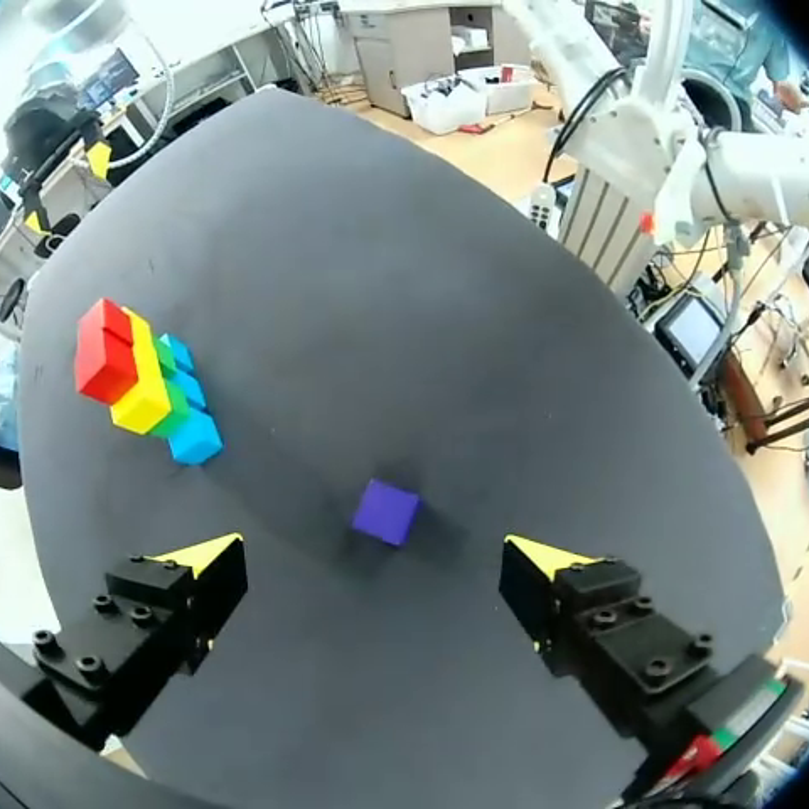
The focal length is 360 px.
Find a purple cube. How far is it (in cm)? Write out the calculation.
Position in the image: (388, 511)
Endpoints: (361, 503), (412, 523)
Size in pixels = √((412 - 361)² + (523 - 503)²) = 55 px
Real size ≈ 3.1 cm
Depth = focal length × real size / size in pixels = 360 × 3.1 / 55 = 20.3 cm
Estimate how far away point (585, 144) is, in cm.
32.8
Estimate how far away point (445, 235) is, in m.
0.280
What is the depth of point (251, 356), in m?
0.278
